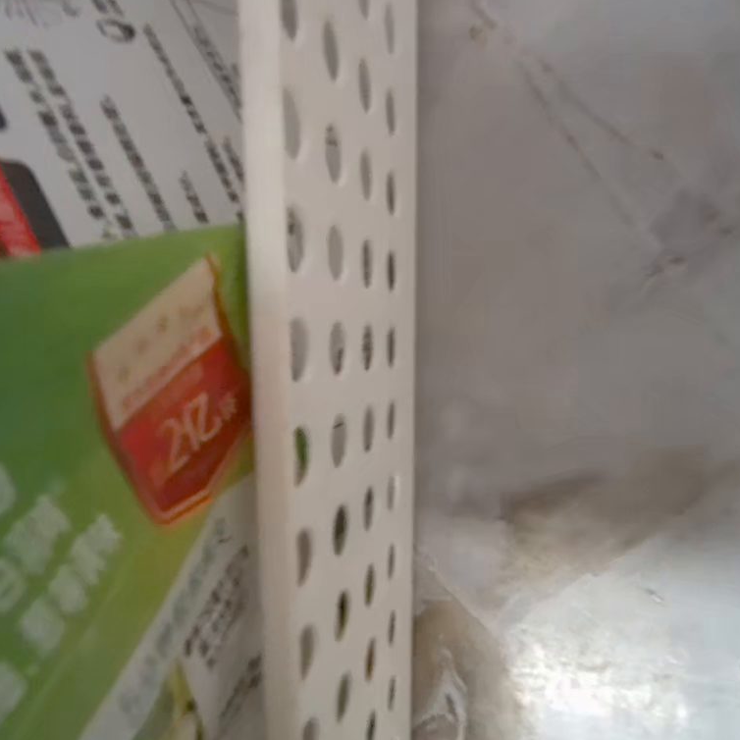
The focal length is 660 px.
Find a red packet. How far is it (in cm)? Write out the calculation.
Position in the image: (169, 368)
Opposite edges: (146, 306), (205, 501)
Span in the image = √((205 - 146)² + (501 - 306)²) = 204 px
Actual span ≈ 2.3 cm
Distance from the camera = focal length · actual span / span in the image = 660 · 2.3 / 204 = 7.4 cm
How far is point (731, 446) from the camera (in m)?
0.144
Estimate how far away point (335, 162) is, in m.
0.107
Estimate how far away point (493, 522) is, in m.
0.164
